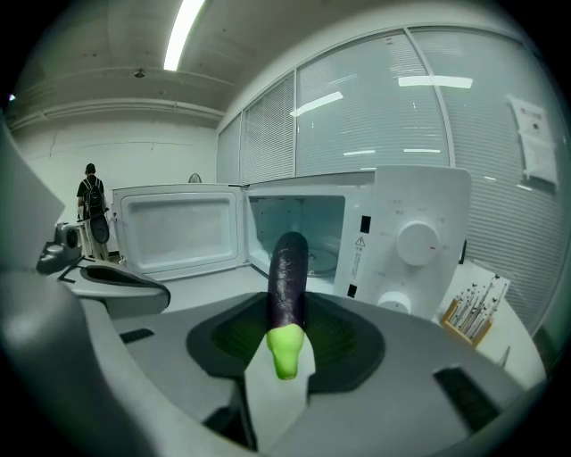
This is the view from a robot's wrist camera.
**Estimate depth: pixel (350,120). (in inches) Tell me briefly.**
The range from the camera to pixel (350,120) is 28.2 in.

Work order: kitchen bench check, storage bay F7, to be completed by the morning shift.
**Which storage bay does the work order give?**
The work order gives storage bay F7.

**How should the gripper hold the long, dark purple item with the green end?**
Hold it gently but firmly around the middle so it doesn't bruise or slip.

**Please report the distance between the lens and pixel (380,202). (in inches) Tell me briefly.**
Pixel (380,202) has a depth from the camera of 4.7 in.

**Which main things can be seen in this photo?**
Eggplant, open microwave, gripper, person, blinds, ceiling light

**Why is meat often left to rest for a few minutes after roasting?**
Resting helps the meat keep its juices when it is cut.

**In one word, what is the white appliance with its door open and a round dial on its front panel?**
Microwave

